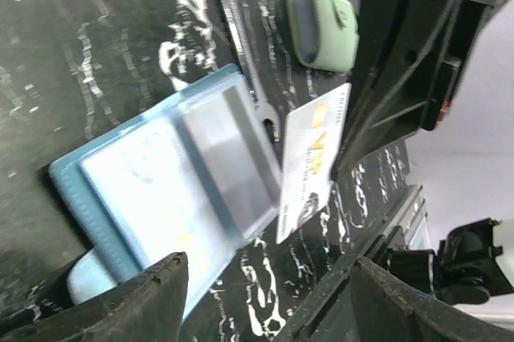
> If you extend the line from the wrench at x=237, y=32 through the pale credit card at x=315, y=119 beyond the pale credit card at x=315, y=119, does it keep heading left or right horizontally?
right
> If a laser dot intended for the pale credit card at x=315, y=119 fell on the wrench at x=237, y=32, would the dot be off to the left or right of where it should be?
left
